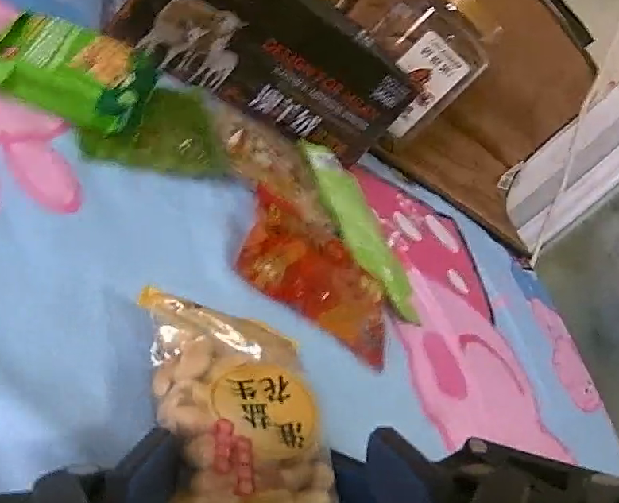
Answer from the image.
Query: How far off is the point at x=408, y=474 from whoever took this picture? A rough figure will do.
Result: Somewhere near 0.11 meters.
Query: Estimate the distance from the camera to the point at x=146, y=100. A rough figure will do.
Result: 0.26 meters from the camera.
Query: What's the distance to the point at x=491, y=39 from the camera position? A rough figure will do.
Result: 0.52 meters, roughly.
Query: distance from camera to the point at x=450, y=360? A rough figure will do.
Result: Roughly 0.34 meters from the viewpoint.
